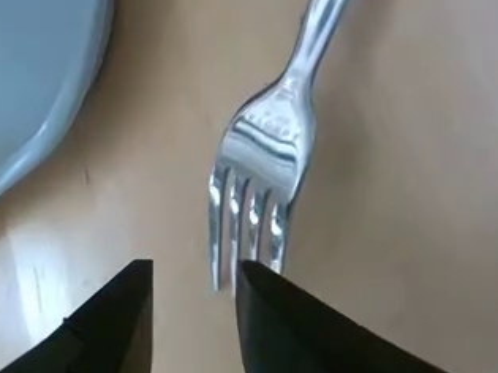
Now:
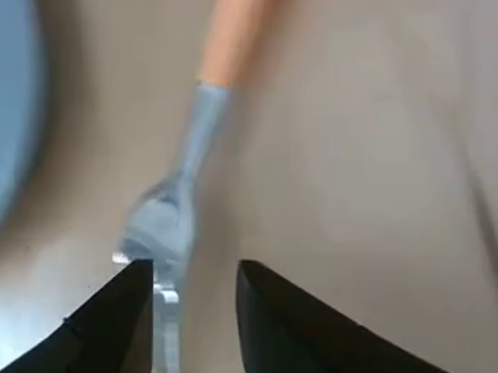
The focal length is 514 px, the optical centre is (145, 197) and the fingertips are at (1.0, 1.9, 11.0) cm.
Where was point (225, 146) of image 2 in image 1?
[348, 36]
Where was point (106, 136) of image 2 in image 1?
[184, 37]
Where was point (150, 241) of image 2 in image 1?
[250, 159]
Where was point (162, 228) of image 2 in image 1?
[264, 143]
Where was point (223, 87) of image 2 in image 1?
out of view
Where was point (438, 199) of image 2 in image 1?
out of view
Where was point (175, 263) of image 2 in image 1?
[281, 184]
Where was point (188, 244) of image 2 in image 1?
[300, 160]
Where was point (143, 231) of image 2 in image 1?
[239, 148]
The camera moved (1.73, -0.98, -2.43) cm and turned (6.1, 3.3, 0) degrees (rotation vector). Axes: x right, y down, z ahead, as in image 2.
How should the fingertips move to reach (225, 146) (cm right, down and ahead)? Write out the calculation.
Match in image 1: (348, 36)
Lens distortion: small
With the camera's turn undone = (348, 36) rotated by (-6.1, -3.3, 0) degrees = (310, 97)
Parallax in x = 310 - 225 = 85 px
Pixels from centre = 310 - 145 = 165 px
Depth = (focal length * move right - pixels from centre * move ahead) / parallax = (514 * 1.73 - 165 * (-2.43)) / 85 = (889.22 - (-400.95)) / 85 = 1290.17 / 85 = 15.2 cm
Right of the camera = (x - centre x) * depth / focal length = (225 - 145) * 15.2 / 514 = 2.4 cm
Down from the camera = (y - centre y) * depth / focal length = (146 - 197) * 15.2 / 514 = -1.5 cm
From the fingertips = (right, down, depth) - fingertips = (2.4, -1.5, 15.2) - (1.0, 1.9, 11.0) = (1.4, -3.4, 4.2) cm
Between the fingers? no
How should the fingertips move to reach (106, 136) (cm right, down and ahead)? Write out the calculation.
Match in image 1: (184, 37)
Lens distortion: small
With the camera's turn undone = (184, 37) rotated by (-6.1, -3.3, 0) degrees = (154, 96)
Parallax in x = 154 - 106 = 48 px
Pixels from centre = 154 - 145 = 9 px
Depth = (focal length * move right - pixels from centre * move ahead) / parallax = (514 * 1.73 - 9 * (-2.43)) / 48 = (889.22 - (-21.87)) / 48 = 911.09 / 48 = 19.0 cm
Right of the camera = (x - centre x) * depth / focal length = (106 - 145) * 19.0 / 514 = -1.4 cm
Down from the camera = (y - centre y) * depth / focal length = (136 - 197) * 19.0 / 514 = -2.3 cm
From the fingertips = (right, down, depth) - fingertips = (-1.4, -2.3, 19.0) - (1.0, 1.9, 11.0) = (-2.4, -4.2, 8.0) cm
Between the fingers? no
